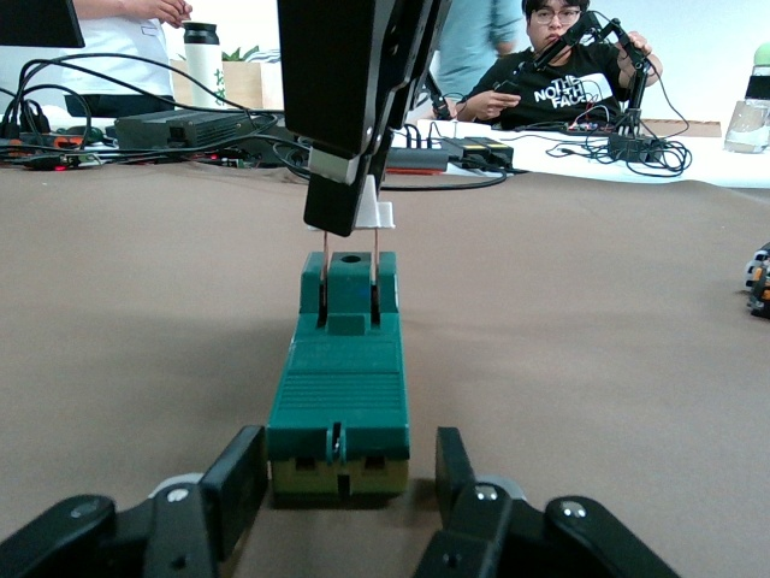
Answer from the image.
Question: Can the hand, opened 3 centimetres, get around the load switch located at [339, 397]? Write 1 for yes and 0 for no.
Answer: 0

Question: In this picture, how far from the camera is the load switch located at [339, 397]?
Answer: 5.9 inches

